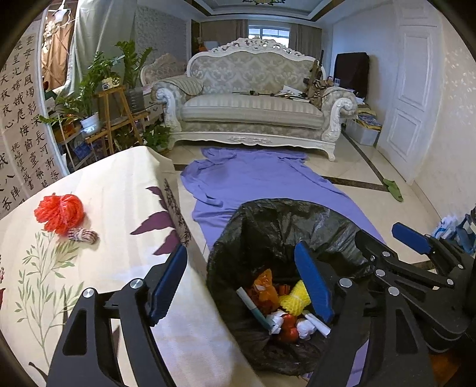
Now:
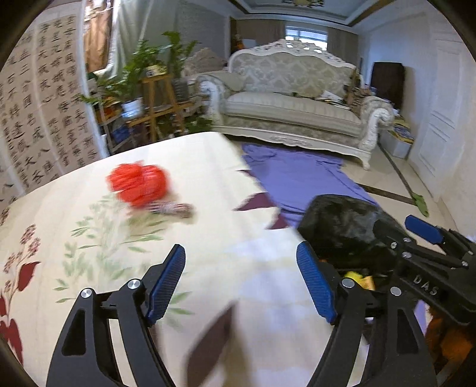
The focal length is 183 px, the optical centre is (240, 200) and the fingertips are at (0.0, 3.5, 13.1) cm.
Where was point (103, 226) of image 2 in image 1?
[42, 254]
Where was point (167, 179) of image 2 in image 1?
[79, 207]
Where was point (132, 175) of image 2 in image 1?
[50, 207]
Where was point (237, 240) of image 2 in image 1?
[127, 266]
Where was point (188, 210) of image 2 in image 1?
[93, 236]
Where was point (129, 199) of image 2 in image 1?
[52, 229]
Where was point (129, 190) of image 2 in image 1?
[51, 221]
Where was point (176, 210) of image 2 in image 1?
[84, 237]
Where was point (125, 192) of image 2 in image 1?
[49, 223]
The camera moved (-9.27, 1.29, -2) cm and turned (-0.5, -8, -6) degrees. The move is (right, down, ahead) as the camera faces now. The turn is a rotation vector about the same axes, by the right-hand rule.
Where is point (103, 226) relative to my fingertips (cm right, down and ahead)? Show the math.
Same point in image 1: (42, 254)
Lens distortion: too large to triangulate
Depth ~ 19.1 cm
Right of the camera ~ -18.1 cm
Down from the camera ~ 3.5 cm
From the fingertips = (right, down, depth) - fingertips = (-18.1, 3.5, 19.1) - (0.0, 3.5, 13.1) = (-18.1, 0.0, 6.0) cm
Between the fingers? no
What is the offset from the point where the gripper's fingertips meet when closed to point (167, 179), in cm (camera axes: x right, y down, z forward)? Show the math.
Same point in image 1: (79, 207)
Lens distortion: too large to triangulate
Depth ~ 22.6 cm
Right of the camera ~ -9.6 cm
Down from the camera ~ -2.7 cm
From the fingertips = (right, down, depth) - fingertips = (-9.6, -2.7, 22.6) - (0.0, 3.5, 13.1) = (-9.6, -6.2, 9.5) cm
Between the fingers? no
